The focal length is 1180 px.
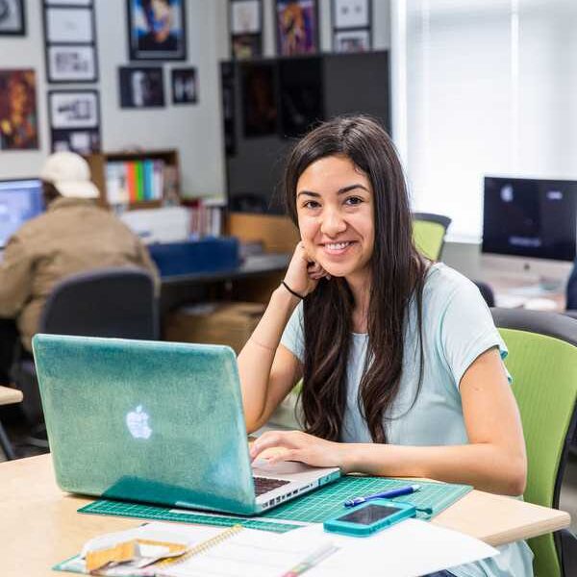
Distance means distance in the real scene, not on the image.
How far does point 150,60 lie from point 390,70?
1.53 m

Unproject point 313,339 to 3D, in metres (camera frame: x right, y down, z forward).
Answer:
(0.05, 0.09, 2.10)

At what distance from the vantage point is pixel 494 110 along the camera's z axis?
538 cm

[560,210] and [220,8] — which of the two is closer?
[560,210]

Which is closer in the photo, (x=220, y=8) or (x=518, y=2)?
(x=518, y=2)

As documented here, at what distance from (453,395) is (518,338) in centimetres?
21

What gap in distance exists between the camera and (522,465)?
1.79 meters

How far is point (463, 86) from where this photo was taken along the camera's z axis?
217 inches

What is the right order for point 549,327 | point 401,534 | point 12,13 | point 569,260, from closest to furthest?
point 401,534 → point 549,327 → point 569,260 → point 12,13

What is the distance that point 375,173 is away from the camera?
194 cm

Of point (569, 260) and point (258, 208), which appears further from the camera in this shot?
point (258, 208)

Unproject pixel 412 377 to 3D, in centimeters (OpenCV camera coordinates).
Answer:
(21, 15, 196)

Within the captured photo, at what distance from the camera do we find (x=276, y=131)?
562 centimetres

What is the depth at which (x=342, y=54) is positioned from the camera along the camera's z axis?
17.3 feet

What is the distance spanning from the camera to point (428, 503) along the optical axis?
1.61 metres

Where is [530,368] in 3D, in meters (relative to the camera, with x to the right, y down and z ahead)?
(0.42, 0.14, 2.04)

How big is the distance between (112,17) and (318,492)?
4.90m

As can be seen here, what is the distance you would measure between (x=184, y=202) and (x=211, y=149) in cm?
42

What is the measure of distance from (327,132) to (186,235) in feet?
13.4

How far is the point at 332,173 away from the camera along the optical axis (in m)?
1.95

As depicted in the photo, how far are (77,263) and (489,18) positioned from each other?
2.21 m

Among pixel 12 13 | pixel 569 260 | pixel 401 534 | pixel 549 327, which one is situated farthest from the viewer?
pixel 12 13

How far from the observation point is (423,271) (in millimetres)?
1997
